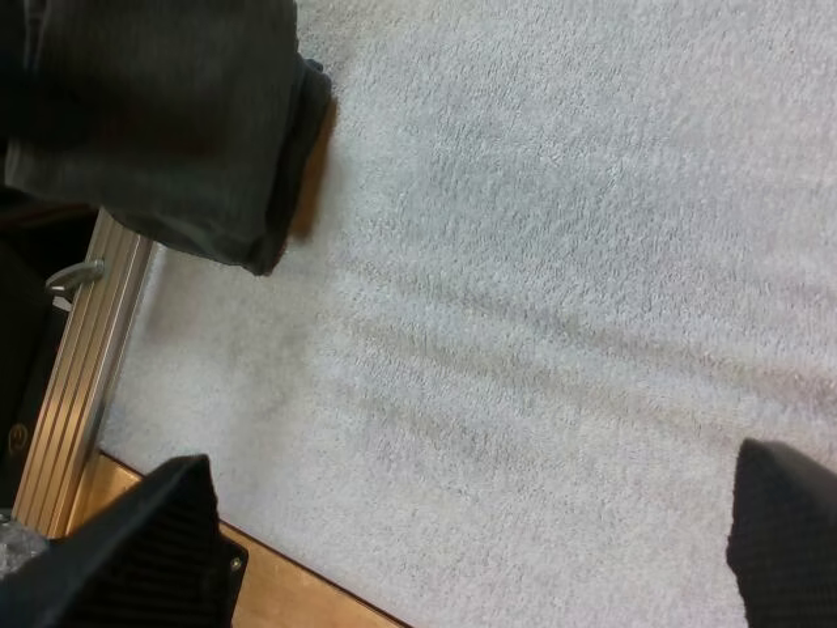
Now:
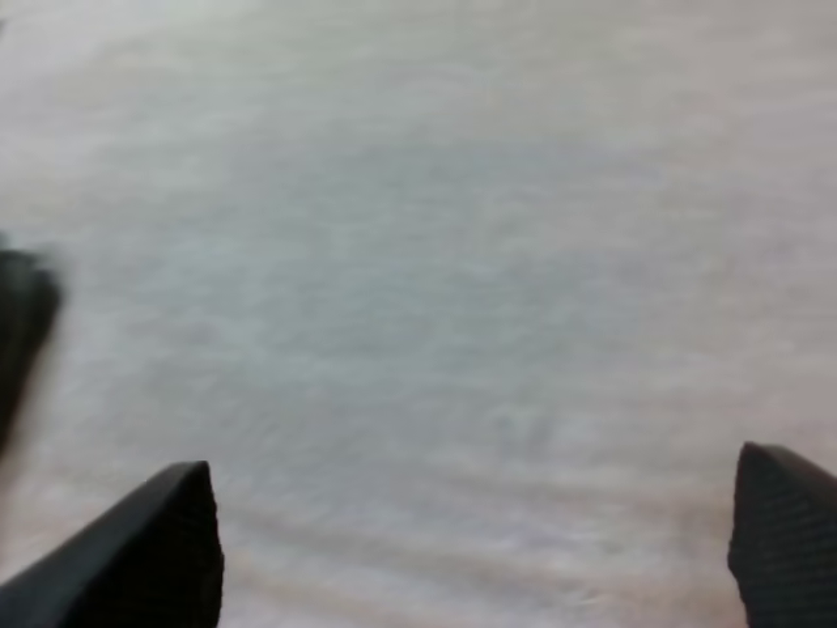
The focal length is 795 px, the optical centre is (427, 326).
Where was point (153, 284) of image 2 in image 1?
[426, 81]
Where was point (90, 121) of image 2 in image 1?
out of view
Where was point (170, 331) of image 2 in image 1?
[445, 131]
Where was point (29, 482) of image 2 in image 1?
[308, 278]
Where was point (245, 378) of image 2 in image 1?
[525, 180]
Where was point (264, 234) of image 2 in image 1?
[550, 20]
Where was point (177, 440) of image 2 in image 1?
[452, 242]
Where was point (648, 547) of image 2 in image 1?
out of view
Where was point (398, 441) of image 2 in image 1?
[706, 248]
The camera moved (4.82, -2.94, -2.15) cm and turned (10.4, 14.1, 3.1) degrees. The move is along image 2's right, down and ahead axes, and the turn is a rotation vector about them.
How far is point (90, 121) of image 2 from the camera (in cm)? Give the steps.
In image 1: out of view, so can't triangulate
Depth by eye ≈ 61.1 cm
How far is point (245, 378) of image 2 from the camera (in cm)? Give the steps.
In image 1: (525, 180)
Lens distortion: small
With the camera's turn undone = (525, 180) rotated by (-10.4, -14.1, -3.1) degrees = (324, 327)
Parallax in x = 324 - 245 = 79 px
Pixels from centre = 324 - 427 = -103 px
Depth = (focal length × move right - pixels from centre × move ahead) / parallax = (795 × 4.82 - (-103) × (-2.15)) / 79 = (3831.9 - 221.45) / 79 = 3610.45 / 79 = 45.7 cm
